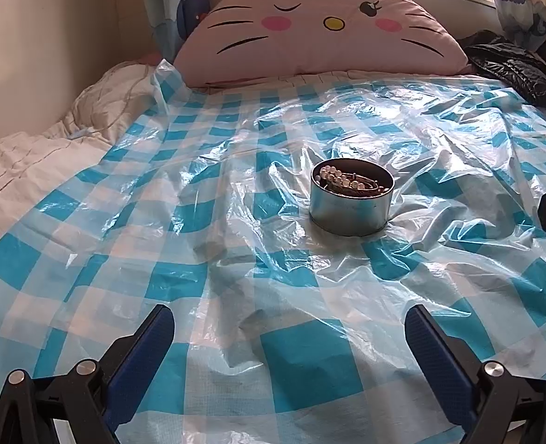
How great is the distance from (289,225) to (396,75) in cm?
81.5

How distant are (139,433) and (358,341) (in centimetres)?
14.8

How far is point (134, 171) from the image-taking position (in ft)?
1.45

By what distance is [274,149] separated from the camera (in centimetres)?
47.6

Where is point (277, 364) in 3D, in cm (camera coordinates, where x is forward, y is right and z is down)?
(16.6, 0.2, 9.0)

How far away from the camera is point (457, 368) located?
6.3 cm

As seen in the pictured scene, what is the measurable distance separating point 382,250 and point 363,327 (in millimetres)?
112

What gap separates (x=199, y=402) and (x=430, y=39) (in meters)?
1.15

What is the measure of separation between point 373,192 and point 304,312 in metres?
0.16

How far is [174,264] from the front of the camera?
0.919ft

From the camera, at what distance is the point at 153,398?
0.15m

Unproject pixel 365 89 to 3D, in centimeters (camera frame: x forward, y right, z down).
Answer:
(75.7, 26.8, -39.5)

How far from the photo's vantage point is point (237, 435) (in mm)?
129

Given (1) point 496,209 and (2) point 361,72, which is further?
(2) point 361,72

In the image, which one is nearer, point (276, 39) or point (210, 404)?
point (210, 404)

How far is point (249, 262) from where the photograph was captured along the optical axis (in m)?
0.25

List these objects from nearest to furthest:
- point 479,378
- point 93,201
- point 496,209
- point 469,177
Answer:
point 479,378
point 496,209
point 469,177
point 93,201

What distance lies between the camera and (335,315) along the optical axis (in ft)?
0.63

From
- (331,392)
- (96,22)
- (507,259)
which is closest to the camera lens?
(331,392)

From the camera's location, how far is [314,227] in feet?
1.01

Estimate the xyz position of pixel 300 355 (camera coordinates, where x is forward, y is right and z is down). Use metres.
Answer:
(0.164, 0.016, 0.083)

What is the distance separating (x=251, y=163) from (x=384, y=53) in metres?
0.73

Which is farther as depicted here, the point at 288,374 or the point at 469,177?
the point at 469,177
